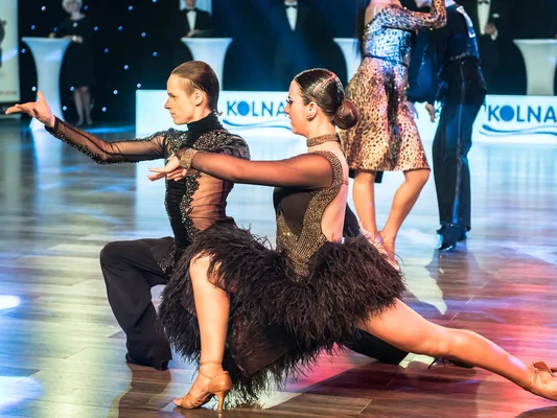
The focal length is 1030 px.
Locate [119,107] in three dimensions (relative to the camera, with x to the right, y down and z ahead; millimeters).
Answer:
(-2799, -1796, 18231)

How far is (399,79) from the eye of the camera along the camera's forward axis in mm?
5537

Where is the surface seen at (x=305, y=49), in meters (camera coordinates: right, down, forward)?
(0.45, -2.66, 17.22)

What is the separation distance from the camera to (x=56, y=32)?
15760 millimetres

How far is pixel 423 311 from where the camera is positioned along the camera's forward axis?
4.52 meters

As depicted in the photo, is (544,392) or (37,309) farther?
(37,309)

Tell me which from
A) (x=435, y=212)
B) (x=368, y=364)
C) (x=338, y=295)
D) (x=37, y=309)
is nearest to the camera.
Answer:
(x=338, y=295)

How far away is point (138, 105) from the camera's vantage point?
14.7 meters

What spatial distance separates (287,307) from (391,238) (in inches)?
98.9

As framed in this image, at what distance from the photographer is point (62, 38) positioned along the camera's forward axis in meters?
15.3

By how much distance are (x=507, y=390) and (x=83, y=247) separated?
323 centimetres

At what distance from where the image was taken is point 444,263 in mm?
5628

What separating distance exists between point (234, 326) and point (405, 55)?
8.91ft

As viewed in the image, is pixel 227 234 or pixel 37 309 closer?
pixel 227 234

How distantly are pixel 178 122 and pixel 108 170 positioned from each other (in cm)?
672

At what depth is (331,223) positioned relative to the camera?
3.23 metres

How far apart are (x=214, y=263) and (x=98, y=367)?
0.77 m

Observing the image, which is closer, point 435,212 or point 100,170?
point 435,212

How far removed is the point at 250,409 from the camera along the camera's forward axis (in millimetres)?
3233

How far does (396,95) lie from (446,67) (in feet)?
2.40

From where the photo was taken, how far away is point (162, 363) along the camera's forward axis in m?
3.65

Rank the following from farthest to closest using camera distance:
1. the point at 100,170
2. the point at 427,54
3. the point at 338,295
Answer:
the point at 100,170
the point at 427,54
the point at 338,295

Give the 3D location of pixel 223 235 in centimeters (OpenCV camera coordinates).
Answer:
(-17, 8, 327)
